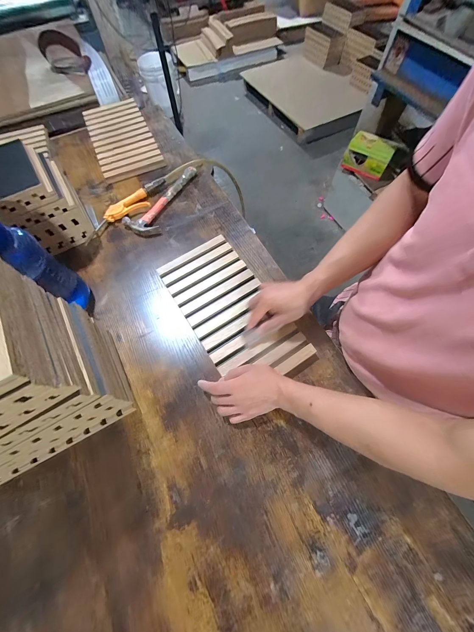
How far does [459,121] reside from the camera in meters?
0.256

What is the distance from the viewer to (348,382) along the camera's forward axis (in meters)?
0.477

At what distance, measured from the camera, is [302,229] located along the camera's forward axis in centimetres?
188.0

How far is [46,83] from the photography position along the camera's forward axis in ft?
4.879

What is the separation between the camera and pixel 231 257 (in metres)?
0.587

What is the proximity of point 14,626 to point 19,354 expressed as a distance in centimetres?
42.3

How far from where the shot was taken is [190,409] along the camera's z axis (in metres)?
0.473

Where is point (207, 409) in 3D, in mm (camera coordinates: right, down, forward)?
(-57, 181, 473)

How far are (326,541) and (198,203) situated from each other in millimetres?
785

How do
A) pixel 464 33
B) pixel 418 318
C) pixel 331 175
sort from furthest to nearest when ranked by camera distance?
pixel 331 175
pixel 464 33
pixel 418 318

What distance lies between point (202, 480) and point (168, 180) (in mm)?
753

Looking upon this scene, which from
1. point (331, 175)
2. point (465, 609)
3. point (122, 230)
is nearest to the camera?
point (465, 609)

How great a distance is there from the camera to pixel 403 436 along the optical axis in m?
0.279

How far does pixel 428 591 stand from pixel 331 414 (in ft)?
0.996

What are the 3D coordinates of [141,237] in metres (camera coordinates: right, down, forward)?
(-0.249, -0.205, 0.645)

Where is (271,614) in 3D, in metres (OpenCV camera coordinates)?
(0.049, 0.432, 0.356)

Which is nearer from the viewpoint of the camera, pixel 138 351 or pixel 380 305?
pixel 380 305

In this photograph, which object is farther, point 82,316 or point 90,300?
point 90,300

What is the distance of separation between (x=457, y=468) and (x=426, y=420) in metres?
0.052

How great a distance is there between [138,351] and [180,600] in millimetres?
403

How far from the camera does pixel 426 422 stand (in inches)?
10.86

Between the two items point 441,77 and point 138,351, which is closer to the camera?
point 138,351

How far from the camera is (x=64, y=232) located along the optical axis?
600 millimetres
